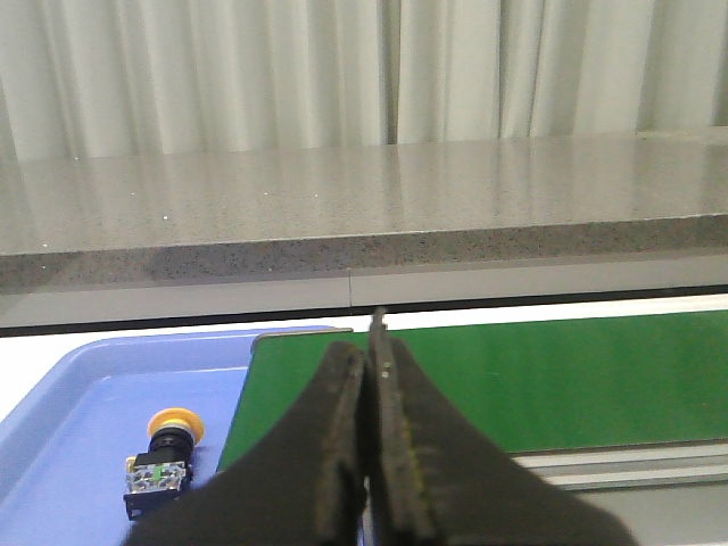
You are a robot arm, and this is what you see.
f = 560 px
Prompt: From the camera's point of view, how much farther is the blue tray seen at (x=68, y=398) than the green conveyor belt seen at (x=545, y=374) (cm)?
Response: 10.4 centimeters

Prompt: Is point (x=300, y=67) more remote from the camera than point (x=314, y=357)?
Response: Yes

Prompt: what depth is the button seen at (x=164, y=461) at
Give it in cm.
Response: 36.9 centimeters

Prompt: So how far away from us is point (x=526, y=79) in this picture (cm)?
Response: 115.6 centimeters

